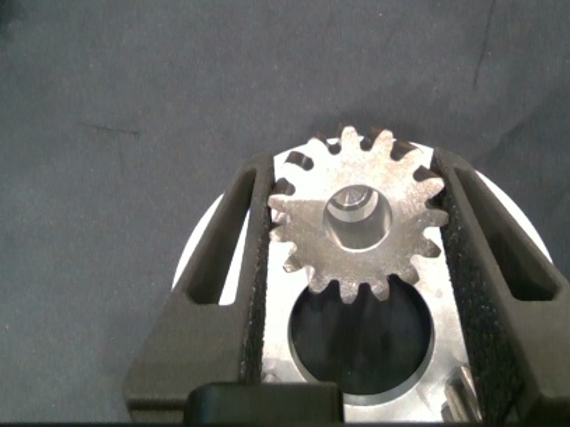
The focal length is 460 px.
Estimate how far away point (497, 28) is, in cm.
15.7
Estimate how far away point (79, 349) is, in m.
0.177
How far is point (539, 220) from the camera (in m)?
0.158
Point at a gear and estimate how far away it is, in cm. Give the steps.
Location: (341, 241)
Endpoints: (347, 127), (365, 283)
Apparent size = √((365 − 347)² + (283 − 127)²) = 157 px
Real size ≈ 3.7 cm
Distance from the camera = focal length × real size ÷ apparent size = 460 × 3.7 ÷ 157 = 10.8 cm
